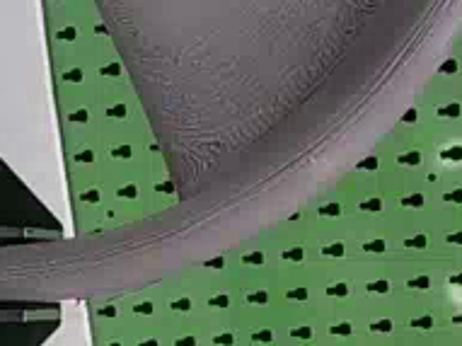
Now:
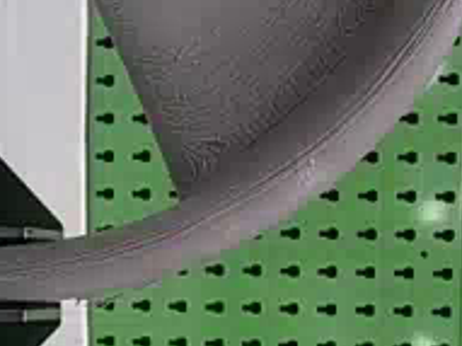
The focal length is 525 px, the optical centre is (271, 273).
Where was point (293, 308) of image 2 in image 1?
[297, 253]
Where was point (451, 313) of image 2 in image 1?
out of view
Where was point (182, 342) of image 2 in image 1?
[185, 303]
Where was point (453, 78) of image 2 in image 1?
hidden
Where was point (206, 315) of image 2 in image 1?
[206, 272]
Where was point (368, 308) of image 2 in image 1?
[378, 244]
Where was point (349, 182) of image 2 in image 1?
hidden
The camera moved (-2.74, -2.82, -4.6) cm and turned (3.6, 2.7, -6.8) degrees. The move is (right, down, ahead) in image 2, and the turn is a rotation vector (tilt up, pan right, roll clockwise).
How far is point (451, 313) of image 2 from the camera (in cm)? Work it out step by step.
In image 1: out of view, so can't triangulate
Estimated depth ≈ 67.9 cm
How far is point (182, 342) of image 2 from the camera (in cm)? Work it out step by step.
In image 1: (185, 303)
Lens distortion: small
Without the rotation = (185, 303) rotated by (-3.6, -2.7, 6.8) degrees = (154, 325)
Parallax in x = 154 - 182 = -28 px
Pixels from centre = 154 - 271 = -117 px
Depth = (focal length * move right - pixels from centre * move ahead) / parallax = (525 * (-2.74) - (-117) * (-4.6)) / (-28) = (-1438.5 - 538.2) / (-28) = -1976.7 / (-28) = 70.6 cm
